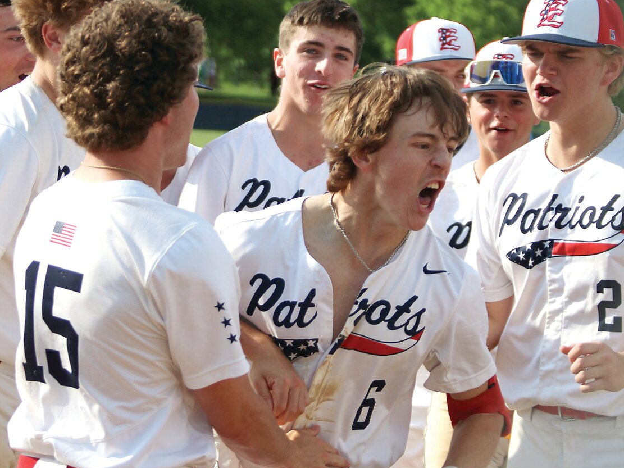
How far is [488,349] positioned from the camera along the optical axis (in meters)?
7.11

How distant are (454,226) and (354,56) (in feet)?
3.26

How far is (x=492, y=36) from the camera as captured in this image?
4211 centimetres

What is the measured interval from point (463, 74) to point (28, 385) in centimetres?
669

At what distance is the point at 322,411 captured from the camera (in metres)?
5.81

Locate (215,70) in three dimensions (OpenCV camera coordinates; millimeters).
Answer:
(-3972, -6762, 74643)

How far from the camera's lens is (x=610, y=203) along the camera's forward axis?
6610 mm

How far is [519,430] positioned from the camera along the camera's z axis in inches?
287

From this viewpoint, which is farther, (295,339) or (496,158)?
(496,158)

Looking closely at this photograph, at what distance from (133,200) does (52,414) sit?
0.60 m

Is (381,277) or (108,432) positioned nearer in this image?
(108,432)

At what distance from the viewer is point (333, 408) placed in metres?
5.81

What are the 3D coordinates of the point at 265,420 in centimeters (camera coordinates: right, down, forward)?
(-12, 49, 469)

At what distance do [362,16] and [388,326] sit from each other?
52.0 metres

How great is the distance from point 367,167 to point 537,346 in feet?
4.73

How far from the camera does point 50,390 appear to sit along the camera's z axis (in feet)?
14.7

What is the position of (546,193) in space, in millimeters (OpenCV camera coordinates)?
(908, -157, 6969)

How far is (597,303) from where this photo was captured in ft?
21.7

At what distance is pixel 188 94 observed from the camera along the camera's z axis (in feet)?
17.0

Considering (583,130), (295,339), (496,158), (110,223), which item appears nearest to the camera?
(110,223)

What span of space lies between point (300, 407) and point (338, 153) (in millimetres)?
1014

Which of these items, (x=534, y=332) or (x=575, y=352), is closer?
(x=575, y=352)

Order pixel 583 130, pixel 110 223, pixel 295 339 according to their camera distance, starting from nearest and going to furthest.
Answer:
1. pixel 110 223
2. pixel 295 339
3. pixel 583 130
